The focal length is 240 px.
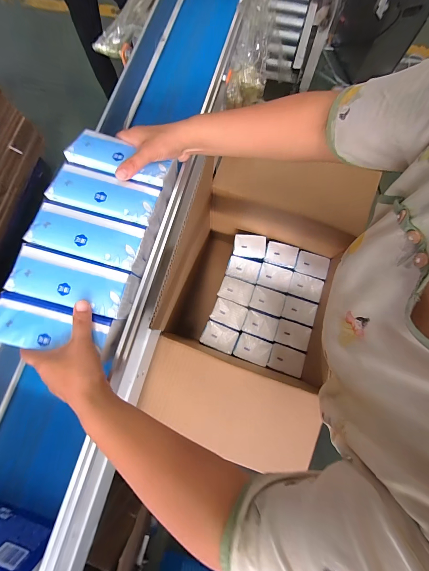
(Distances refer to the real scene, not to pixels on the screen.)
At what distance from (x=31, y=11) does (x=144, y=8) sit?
201.9cm

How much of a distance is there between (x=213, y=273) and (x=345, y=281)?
56.1 centimetres

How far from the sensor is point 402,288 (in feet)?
0.665

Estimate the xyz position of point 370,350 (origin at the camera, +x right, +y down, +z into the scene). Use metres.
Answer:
(0.131, 0.055, 0.205)

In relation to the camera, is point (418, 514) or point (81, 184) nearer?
point (418, 514)

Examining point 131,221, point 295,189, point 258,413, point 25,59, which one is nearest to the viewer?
point 131,221

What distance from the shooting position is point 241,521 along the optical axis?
0.195 metres

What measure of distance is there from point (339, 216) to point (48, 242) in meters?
0.544

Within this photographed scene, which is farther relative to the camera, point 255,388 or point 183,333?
point 183,333

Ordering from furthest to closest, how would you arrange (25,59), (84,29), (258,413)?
(25,59) > (84,29) > (258,413)

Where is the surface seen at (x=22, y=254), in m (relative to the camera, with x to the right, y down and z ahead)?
(-0.236, -0.038, 0.300)

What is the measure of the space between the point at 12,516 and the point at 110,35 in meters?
0.783

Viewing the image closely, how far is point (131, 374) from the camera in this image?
0.379 metres

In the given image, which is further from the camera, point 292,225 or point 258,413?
point 292,225

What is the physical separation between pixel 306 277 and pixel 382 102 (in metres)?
0.476

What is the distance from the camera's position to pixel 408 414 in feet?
0.526

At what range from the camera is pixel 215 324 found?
631 mm

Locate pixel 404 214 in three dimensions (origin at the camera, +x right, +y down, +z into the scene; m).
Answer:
(0.160, -0.060, 0.205)

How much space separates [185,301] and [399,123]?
0.652 metres

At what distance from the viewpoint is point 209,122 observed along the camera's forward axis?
0.319 m

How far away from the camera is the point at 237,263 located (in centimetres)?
66.8

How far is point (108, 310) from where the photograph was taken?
0.293 m

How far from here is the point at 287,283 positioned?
2.164ft
